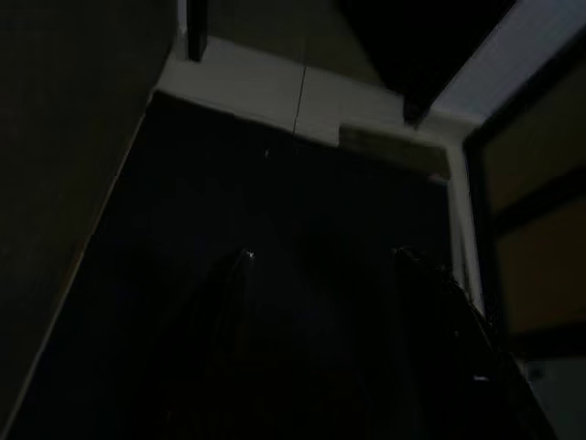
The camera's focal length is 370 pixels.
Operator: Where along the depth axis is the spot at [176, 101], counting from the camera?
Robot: Approximately 1.00 metres.
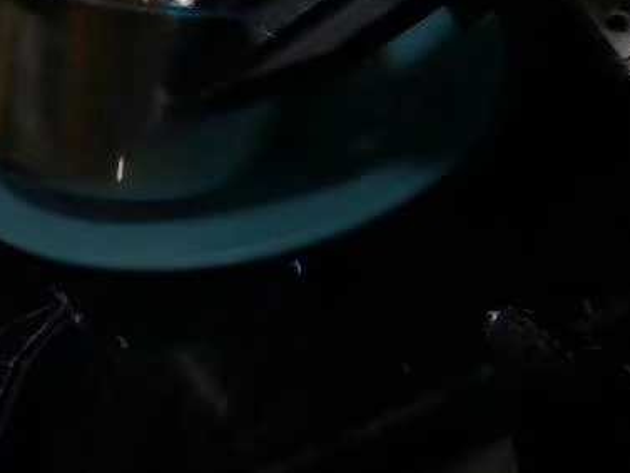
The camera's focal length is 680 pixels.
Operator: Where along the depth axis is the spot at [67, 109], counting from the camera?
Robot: Approximately 0.17 metres.
